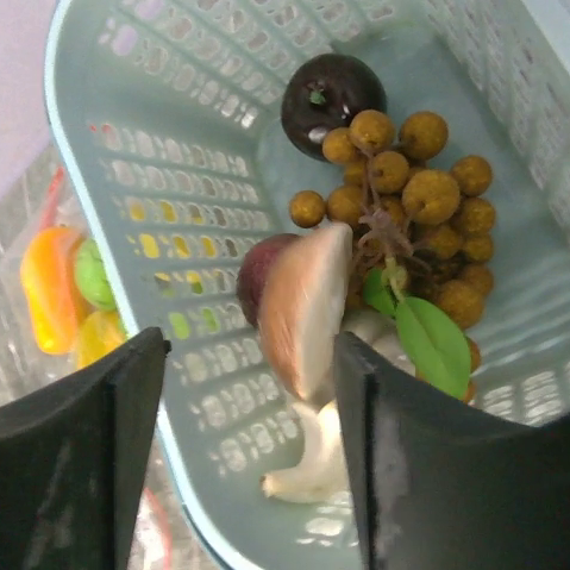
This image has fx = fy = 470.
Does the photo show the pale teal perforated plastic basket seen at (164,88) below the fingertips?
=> no
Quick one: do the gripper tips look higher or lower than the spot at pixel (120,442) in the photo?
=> higher
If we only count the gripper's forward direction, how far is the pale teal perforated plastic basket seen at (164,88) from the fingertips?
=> 7.3 inches
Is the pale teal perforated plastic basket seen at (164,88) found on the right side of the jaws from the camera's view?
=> no
